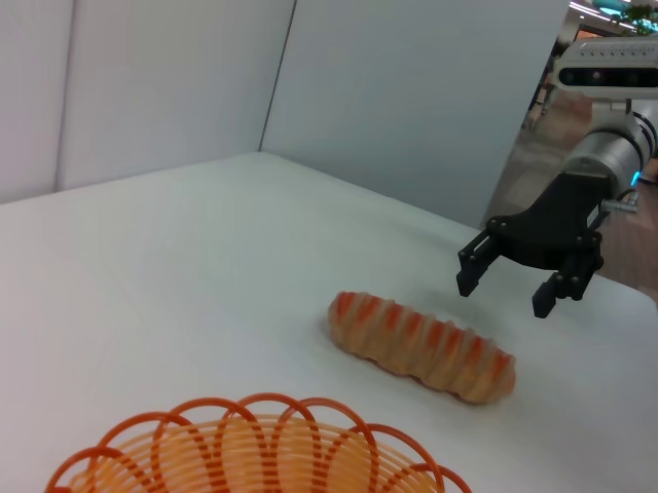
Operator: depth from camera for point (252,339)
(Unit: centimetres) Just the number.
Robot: 42.5
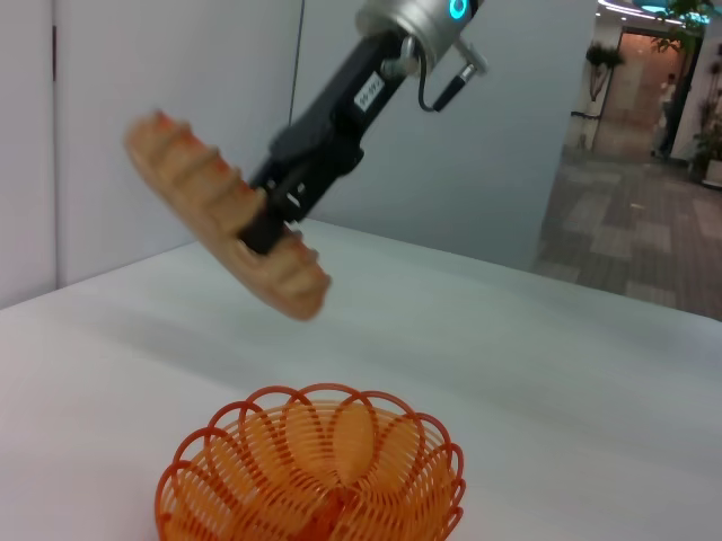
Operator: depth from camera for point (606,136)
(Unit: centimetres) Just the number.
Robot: 392.8
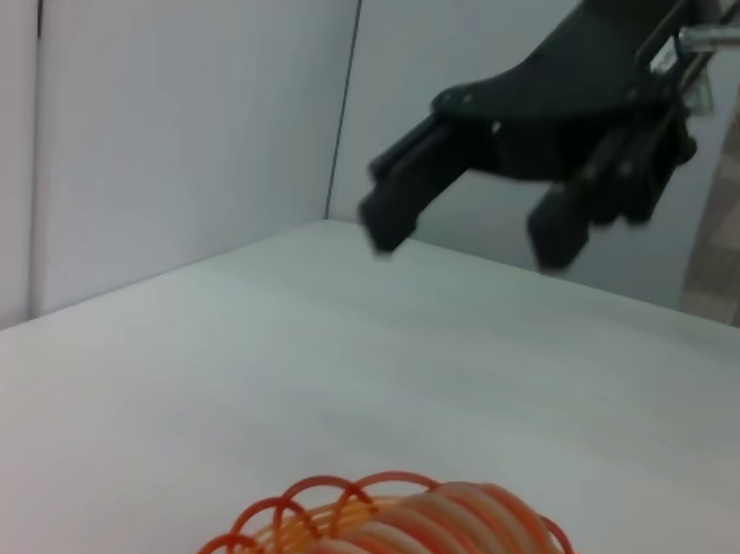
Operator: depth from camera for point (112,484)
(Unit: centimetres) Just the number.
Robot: 43.5
